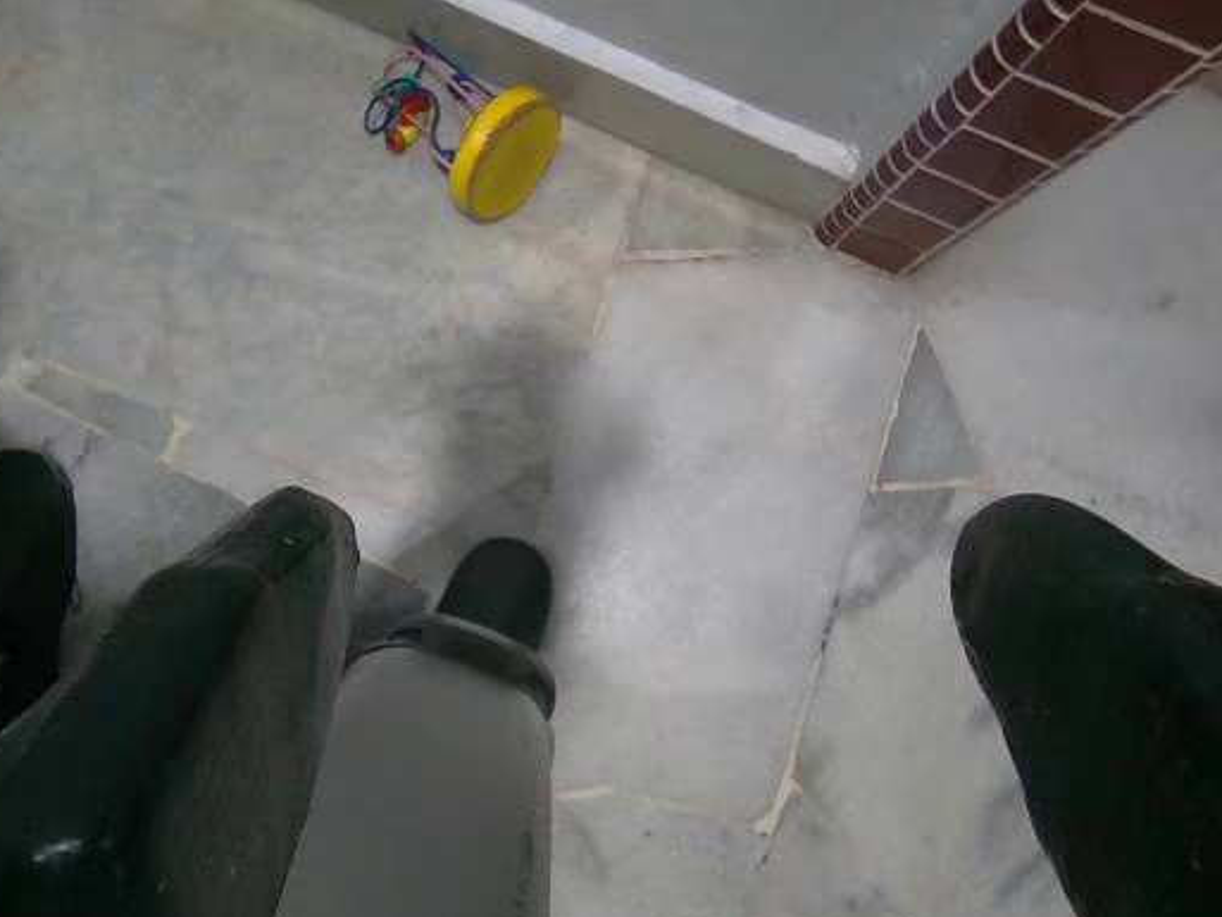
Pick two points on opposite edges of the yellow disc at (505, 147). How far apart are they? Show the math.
True size ≈ 8.5 cm
Edge pixels: (471, 217), (535, 89)
Apparent size = √((535 - 471)² + (217 - 89)²) = 143 px
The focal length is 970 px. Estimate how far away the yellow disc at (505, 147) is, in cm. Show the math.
Distance from the camera = focal length × true size / apparent size = 970 × 8.5 / 143 = 57.7 cm
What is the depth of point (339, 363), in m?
0.634
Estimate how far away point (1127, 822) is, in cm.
7.3
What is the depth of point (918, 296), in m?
0.646
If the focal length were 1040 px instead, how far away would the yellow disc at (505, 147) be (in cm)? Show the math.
Distance from the camera = focal length × true size / apparent size = 1040 × 8.5 / 143 = 61.8 cm
